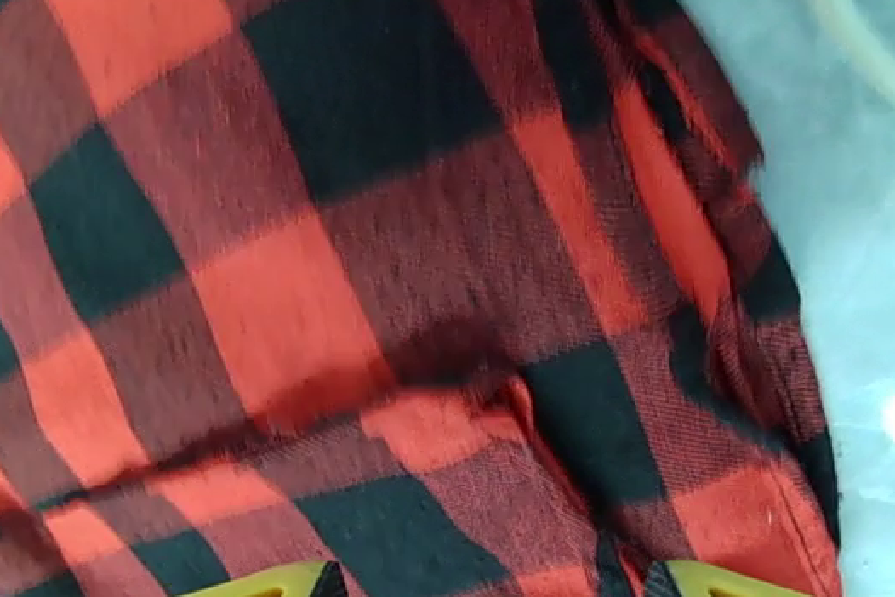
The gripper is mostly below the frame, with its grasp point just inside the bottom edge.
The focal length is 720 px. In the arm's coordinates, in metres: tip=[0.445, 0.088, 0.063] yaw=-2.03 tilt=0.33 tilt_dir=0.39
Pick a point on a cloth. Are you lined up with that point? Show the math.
Cloth: pixel (269, 152)
Going straight down, the gripper lands at: (561, 438)
Gap right in the image ≈ -0.057 m
Gap up in the image ≈ 0.052 m
Image right, in the arm's axes = (cos(yaw), sin(yaw)) = (cos(-2.03), sin(-2.03)) = (-0.443, -0.896)
Image up, in the arm's axes = (-sin(yaw), cos(yaw)) = (0.896, -0.443)
Move = gap right × image right + gap up × image up = -0.057 × (-0.443, -0.896) + 0.052 × (0.896, -0.443) = (0.072, 0.028) m
New position = tip + move = (0.445, 0.088) + (0.072, 0.028) = (0.517, 0.116) m
Length of the move = √(0.072² + 0.028²) = 0.077 m
Lined up (within 0.02 m)? 0.077 ≥ 0.02, so no
